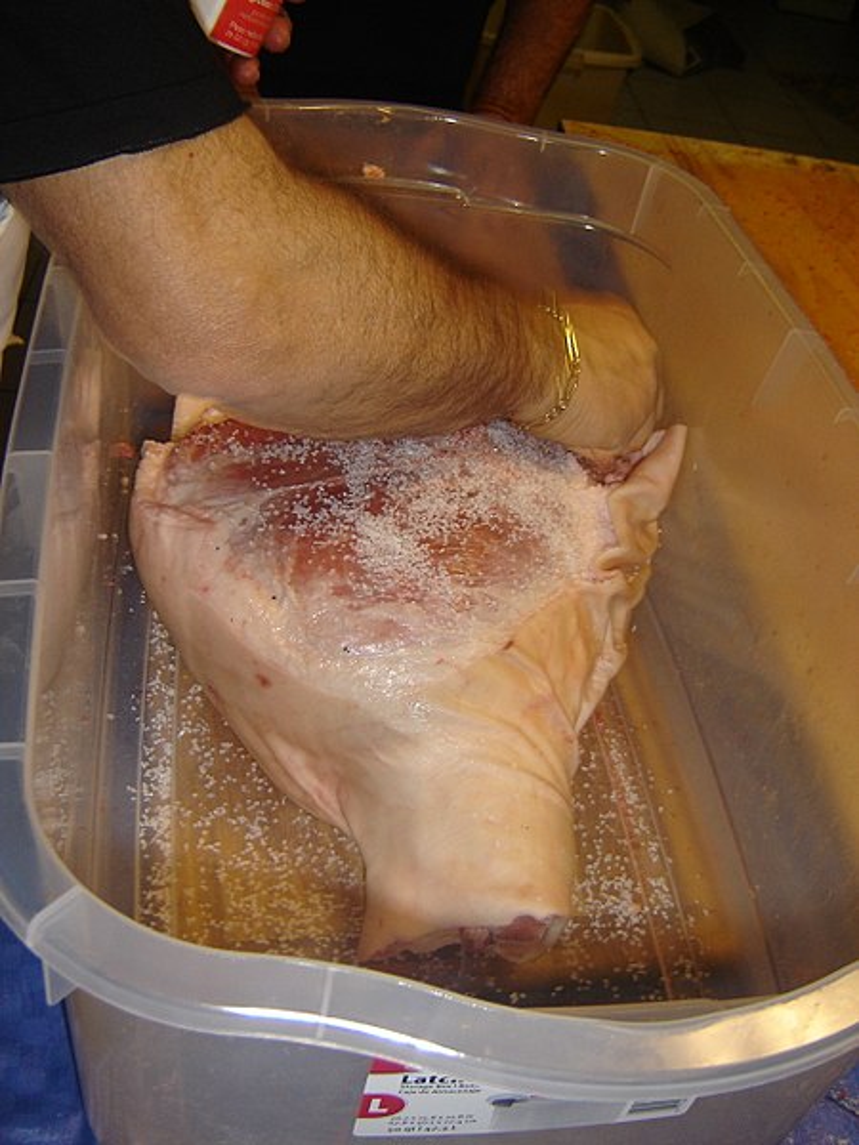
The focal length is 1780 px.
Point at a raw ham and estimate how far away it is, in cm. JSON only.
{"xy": [407, 647], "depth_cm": 96.1}
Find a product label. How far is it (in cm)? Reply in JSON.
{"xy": [480, 1105], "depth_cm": 82.1}
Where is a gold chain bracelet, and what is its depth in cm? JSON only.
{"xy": [567, 365], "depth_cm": 106.1}
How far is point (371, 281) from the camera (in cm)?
86.0
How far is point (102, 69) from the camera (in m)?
0.74
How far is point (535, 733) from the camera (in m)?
0.96
